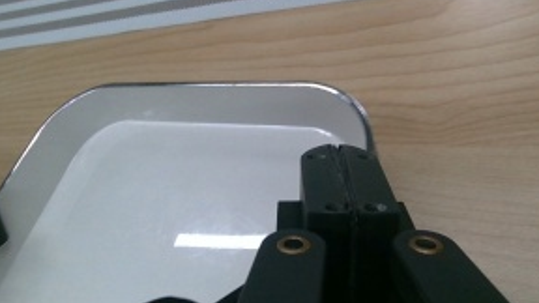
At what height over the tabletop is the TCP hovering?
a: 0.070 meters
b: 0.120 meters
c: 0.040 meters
c
